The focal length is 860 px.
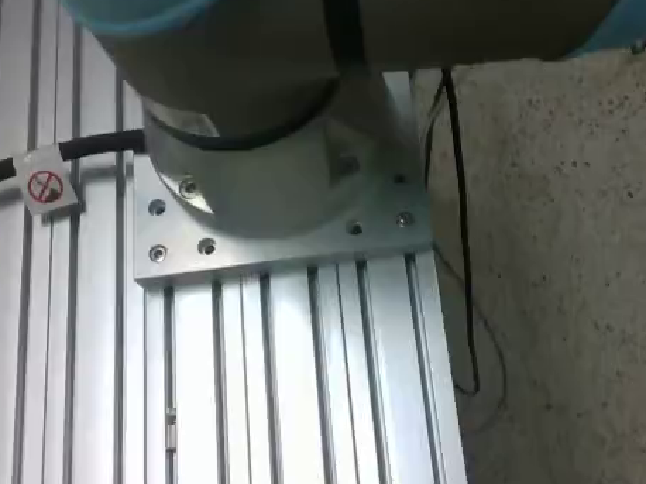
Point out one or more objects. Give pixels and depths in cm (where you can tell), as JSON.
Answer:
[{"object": "black cable", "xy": [464, 244]}, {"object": "speckled floor", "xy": [643, 301], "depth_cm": 128.1}, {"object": "slotted mounting plate", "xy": [292, 398], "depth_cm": 49.7}]

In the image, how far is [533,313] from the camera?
129.6 cm

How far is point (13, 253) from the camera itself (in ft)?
1.82

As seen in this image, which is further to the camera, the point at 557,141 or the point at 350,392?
the point at 557,141

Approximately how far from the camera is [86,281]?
0.54 meters

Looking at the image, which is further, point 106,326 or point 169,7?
point 106,326

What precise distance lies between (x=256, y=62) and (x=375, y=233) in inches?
6.75

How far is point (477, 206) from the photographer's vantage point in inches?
53.85

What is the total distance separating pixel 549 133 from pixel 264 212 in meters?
1.00

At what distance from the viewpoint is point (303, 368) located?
1.645ft

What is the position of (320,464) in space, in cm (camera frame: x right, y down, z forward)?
(-0.1, 12.3, 48.2)

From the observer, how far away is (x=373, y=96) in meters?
0.48

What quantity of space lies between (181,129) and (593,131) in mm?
1083

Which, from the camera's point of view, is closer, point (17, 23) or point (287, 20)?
point (287, 20)

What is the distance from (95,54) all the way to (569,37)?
0.38 meters

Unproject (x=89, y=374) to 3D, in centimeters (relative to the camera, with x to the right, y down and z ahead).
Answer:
(-13.7, 7.8, 52.1)

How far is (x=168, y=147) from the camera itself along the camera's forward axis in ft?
1.59

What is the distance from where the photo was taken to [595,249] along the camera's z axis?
1317 millimetres
